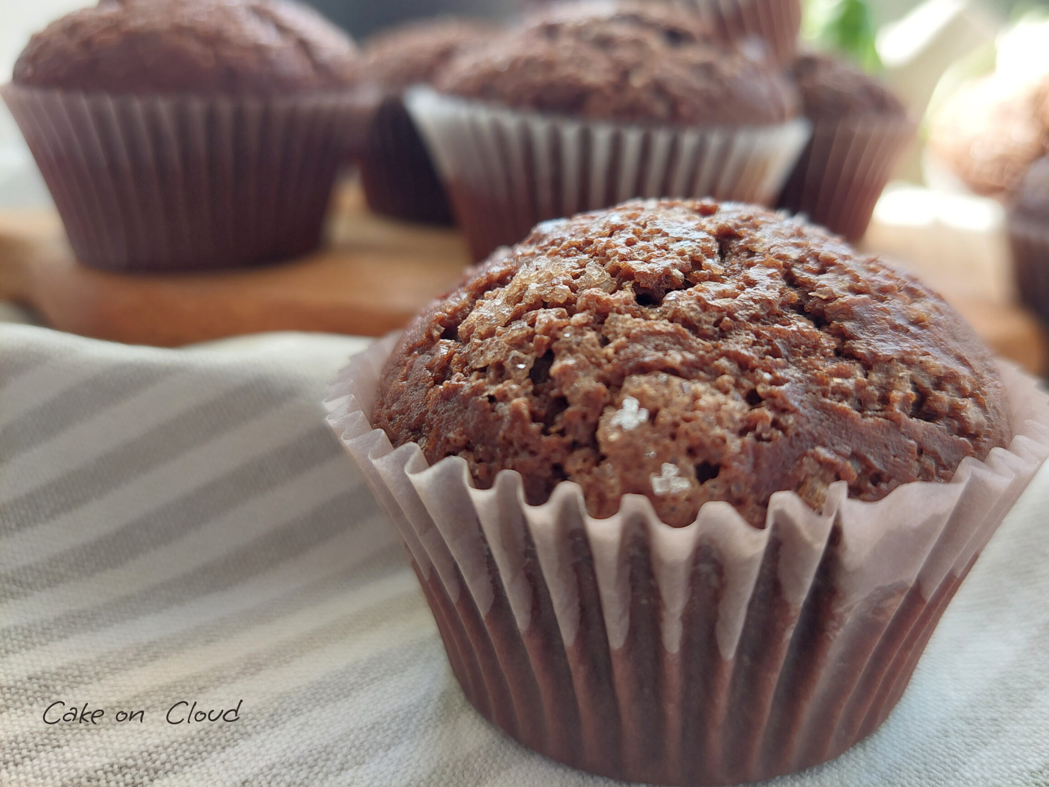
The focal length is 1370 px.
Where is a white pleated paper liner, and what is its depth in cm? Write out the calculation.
Location: (587, 163)
Opposite edges: (436, 163), (792, 163)
Apparent size = 792 - 436 = 356 px
Physical size ~ 6.1 cm
Depth = focal length * physical size / apparent size = 1370 * 6.1 / 356 = 23.5 cm
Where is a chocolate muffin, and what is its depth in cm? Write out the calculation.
Location: (692, 368)
Opposite edges: (390, 359), (998, 377)
Apparent size = sqrt((998 - 390)**2 + (377 - 359)**2) = 608 px
Physical size ~ 6.5 cm
Depth = focal length * physical size / apparent size = 1370 * 6.5 / 608 = 14.6 cm
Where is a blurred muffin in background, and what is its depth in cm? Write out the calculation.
Location: (602, 117)
Opposite edges: (425, 131), (798, 100)
Apparent size = sqrt((798 - 425)**2 + (131 - 100)**2) = 374 px
Physical size ~ 6.4 cm
Depth = focal length * physical size / apparent size = 1370 * 6.4 / 374 = 23.4 cm
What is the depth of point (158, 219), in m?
0.23
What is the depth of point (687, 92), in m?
0.23
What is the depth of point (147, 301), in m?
0.22
